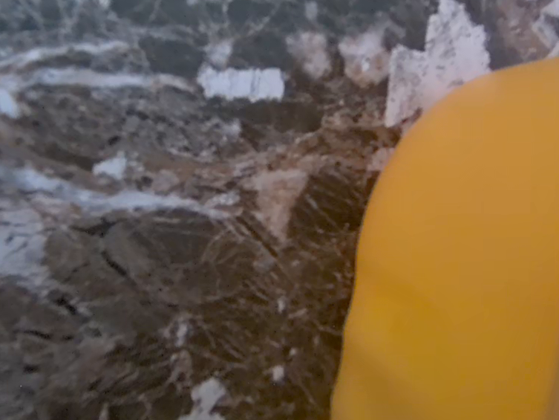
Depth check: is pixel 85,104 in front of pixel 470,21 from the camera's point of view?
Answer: yes
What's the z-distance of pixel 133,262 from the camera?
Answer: around 9.7 cm
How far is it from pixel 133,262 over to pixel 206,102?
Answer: around 3.2 cm
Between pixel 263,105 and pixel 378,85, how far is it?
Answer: around 2.8 cm
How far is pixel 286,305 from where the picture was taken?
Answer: around 11.1 cm
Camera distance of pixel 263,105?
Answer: around 10.2 cm
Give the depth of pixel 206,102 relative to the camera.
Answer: around 9.8 cm
